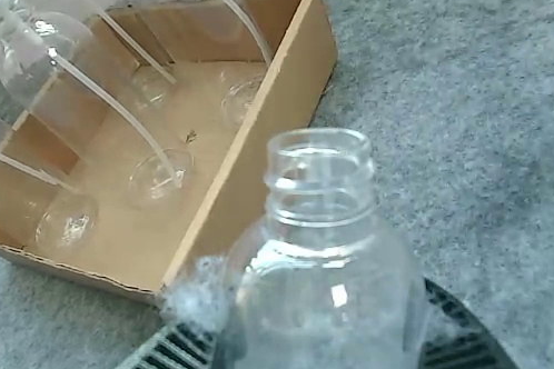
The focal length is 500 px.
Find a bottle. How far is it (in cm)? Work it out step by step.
Position in the image: (60, 73)
Edge pixels: (21, 103), (86, 27)
Apparent size = √((86 − 21)² + (103 − 27)²) = 100 px
Actual size ≈ 4.0 cm
Depth = focal length × actual size / apparent size = 500 × 4.0 / 100 = 20.0 cm
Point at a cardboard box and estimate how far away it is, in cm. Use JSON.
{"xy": [137, 251], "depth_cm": 24.1}
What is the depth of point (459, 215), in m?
0.184
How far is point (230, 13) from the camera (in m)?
0.219
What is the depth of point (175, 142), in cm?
26.9
